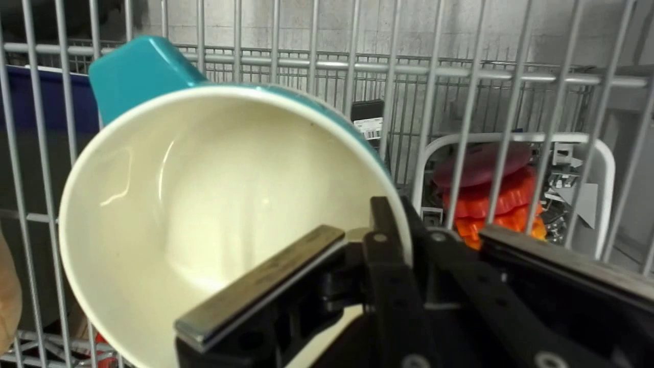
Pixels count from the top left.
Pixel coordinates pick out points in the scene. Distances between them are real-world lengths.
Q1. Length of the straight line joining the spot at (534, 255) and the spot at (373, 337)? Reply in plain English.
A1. Just about 63 millimetres.

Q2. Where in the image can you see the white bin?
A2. (610, 179)

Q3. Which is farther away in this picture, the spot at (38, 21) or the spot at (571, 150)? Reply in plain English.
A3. the spot at (38, 21)

